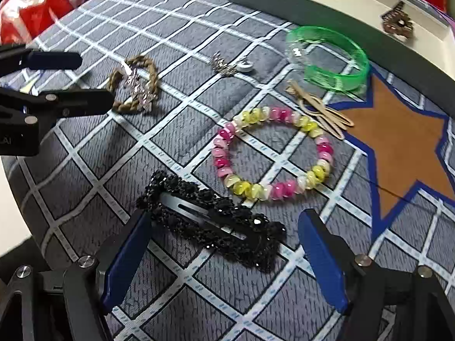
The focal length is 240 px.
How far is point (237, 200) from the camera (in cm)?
12.9
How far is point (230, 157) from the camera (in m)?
0.142
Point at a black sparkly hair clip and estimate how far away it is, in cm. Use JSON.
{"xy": [214, 219], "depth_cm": 12.0}
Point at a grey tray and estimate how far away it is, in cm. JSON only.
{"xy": [346, 21], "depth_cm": 17.2}
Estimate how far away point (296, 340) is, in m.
0.089
